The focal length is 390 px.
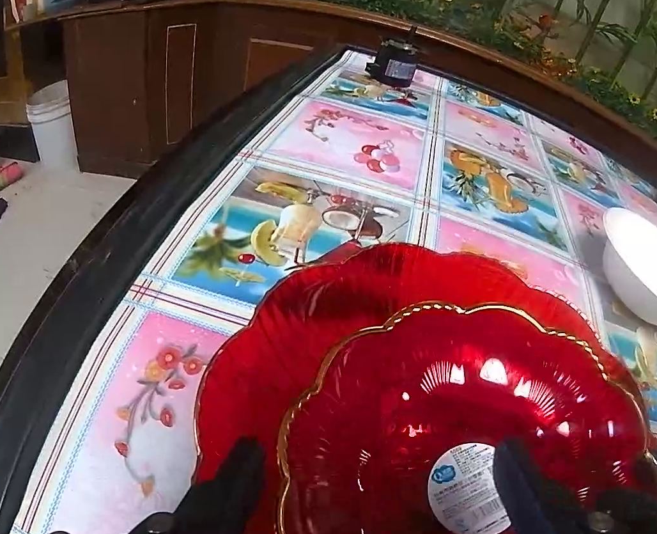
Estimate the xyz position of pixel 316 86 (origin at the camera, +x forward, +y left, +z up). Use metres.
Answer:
(0.447, 0.021, 0.223)

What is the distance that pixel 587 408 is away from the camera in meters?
0.152

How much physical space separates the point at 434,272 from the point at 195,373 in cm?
12.1

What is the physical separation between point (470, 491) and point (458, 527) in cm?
1.6

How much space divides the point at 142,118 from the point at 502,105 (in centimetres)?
126.1

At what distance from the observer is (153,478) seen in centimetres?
13.4

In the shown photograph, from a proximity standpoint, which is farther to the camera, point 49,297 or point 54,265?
point 54,265

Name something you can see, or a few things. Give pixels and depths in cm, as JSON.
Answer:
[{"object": "white bowl", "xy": [656, 272], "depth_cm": 28.6}, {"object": "smaller plate", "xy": [477, 393], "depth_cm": 16.0}, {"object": "larger plate", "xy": [349, 291], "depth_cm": 16.6}]

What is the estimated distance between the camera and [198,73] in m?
1.281

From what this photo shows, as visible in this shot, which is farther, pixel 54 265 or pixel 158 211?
pixel 54 265

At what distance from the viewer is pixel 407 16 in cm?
108.7

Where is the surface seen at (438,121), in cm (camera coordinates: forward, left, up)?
(43.6, -12.5, 17.9)

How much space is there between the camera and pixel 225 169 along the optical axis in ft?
0.951

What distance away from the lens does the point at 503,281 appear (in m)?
0.184

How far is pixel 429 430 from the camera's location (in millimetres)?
148

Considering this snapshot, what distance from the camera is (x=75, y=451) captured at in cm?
13.3

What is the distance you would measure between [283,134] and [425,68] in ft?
1.227

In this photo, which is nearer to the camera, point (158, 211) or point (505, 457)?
point (505, 457)
